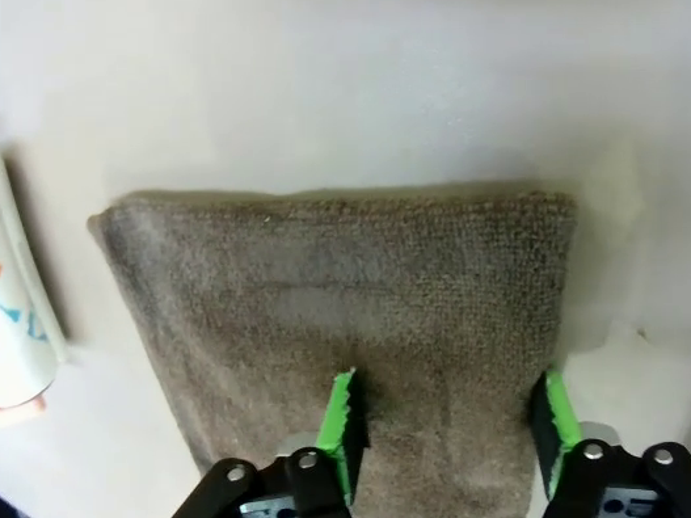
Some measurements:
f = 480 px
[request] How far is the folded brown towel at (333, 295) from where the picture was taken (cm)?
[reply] 14.0 cm
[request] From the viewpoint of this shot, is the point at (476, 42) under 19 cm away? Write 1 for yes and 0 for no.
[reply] 1
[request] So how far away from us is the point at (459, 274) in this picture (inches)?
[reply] 5.0 in
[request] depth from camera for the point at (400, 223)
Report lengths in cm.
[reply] 12.6 cm
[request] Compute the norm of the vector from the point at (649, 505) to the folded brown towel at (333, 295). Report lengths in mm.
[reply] 101 mm
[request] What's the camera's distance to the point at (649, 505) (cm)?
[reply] 7.4 cm
